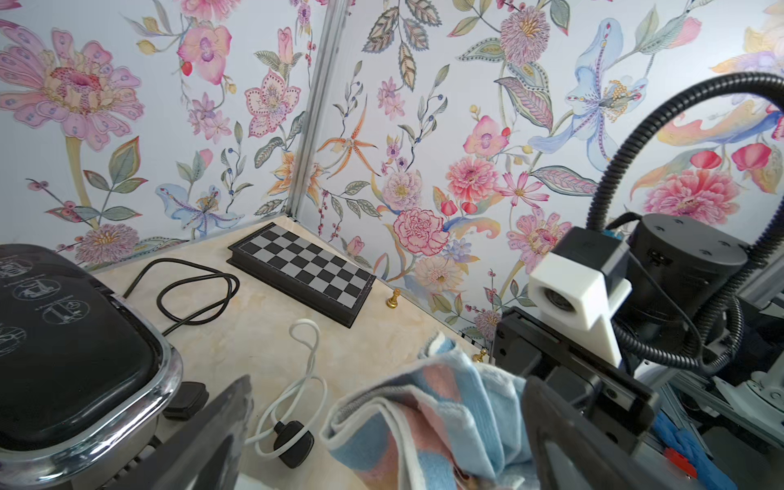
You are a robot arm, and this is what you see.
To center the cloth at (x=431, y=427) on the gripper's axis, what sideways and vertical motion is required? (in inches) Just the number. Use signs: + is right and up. (0.8, -2.0)
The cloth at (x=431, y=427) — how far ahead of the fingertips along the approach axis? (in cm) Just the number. 1.9
